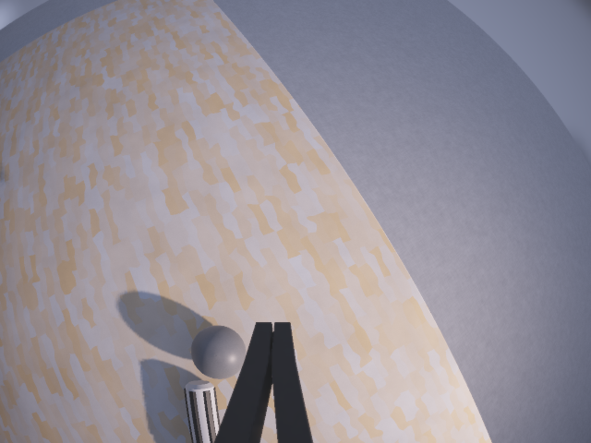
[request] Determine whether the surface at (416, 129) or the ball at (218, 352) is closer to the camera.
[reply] ball at (218, 352)
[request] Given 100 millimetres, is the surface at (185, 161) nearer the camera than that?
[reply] No
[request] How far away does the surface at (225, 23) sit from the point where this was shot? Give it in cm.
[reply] 35.6
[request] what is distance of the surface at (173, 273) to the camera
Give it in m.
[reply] 0.223
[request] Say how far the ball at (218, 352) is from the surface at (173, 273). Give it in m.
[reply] 0.087
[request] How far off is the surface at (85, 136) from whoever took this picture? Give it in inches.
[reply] 9.9
